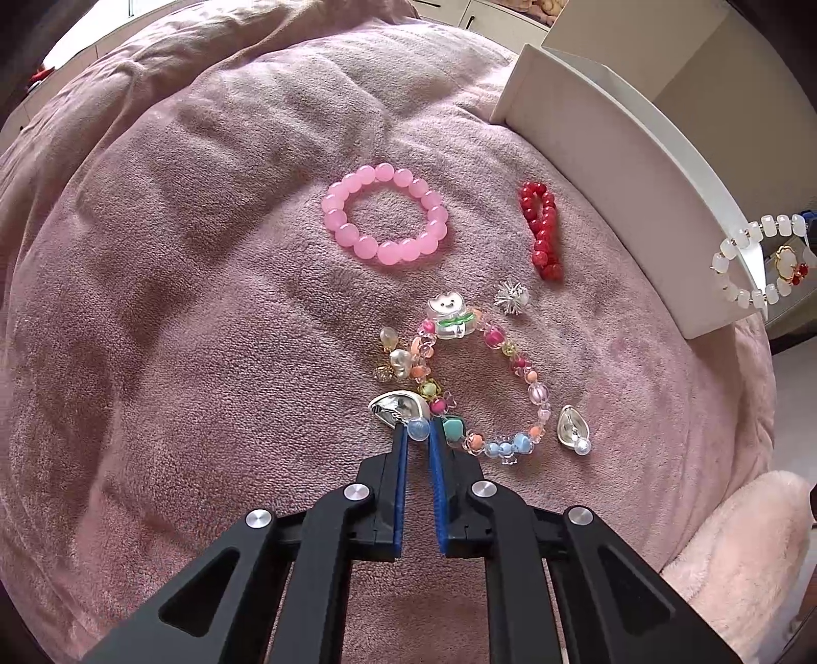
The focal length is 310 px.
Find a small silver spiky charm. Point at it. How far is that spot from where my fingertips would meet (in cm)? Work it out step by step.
Where the fingertips would meet: at (411, 434), depth ≈ 13.1 cm
Small silver spiky charm: at (511, 298), depth ≈ 16.5 cm
Ahead = object depth − fingertip depth = 16.5 − 13.1 = 3.4 cm
Right of the fingertips ≈ 5.5 cm
Down from the fingertips ≈ -6.5 cm
Total distance = √(ahead² + right² + down²) = √(3.4² + 5.5² + (-6.5)²) = 9.2 cm
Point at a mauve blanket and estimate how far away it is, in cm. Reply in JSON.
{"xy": [191, 353], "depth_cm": 10.9}
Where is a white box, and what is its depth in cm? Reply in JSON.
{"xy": [637, 169], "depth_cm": 16.6}
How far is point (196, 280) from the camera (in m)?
0.120
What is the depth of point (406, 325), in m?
0.147
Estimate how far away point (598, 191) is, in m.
0.215
